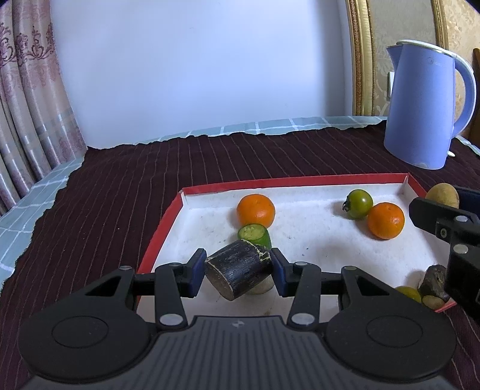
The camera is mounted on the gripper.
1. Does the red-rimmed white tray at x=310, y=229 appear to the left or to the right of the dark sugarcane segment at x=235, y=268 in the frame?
Right
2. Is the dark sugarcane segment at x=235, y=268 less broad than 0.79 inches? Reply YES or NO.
NO
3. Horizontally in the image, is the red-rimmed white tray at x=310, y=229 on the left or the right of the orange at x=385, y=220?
Left
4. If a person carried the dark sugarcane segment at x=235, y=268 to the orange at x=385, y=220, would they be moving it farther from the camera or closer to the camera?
Farther
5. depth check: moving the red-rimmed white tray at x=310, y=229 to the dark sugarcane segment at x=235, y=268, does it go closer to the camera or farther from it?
Closer
